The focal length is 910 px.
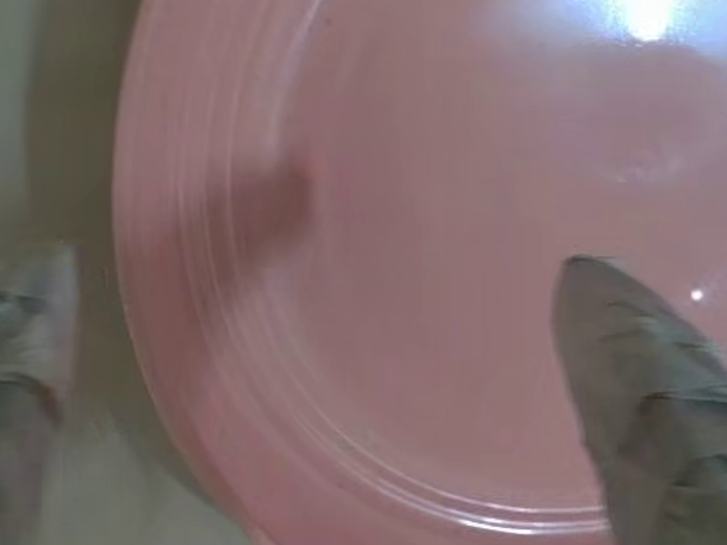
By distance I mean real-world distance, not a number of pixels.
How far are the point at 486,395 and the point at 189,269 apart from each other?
7.0cm

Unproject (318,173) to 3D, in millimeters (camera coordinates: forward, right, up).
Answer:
(170, -9, 18)

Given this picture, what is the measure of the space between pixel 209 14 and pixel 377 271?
58 mm

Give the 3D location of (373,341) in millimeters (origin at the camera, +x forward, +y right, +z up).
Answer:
(181, 1, -14)

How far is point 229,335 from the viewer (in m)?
0.166

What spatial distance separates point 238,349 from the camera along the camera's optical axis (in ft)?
0.549

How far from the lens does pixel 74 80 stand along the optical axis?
160 millimetres

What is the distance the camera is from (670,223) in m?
0.194

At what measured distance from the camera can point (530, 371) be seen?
194mm

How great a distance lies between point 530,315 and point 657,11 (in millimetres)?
61

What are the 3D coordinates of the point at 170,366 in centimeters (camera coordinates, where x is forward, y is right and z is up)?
(15.6, -3.4, -1.6)

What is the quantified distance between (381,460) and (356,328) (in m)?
0.028

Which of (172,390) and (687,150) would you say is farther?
(687,150)

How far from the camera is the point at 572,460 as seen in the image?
202 millimetres

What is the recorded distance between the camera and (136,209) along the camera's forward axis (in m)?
0.148

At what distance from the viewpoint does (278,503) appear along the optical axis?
0.168 metres

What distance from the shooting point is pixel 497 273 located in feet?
0.610

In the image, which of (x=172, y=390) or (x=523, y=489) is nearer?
(x=172, y=390)

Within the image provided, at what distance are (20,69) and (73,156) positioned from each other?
0.018 metres

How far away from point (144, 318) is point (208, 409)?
22 mm

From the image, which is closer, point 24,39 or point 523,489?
point 24,39
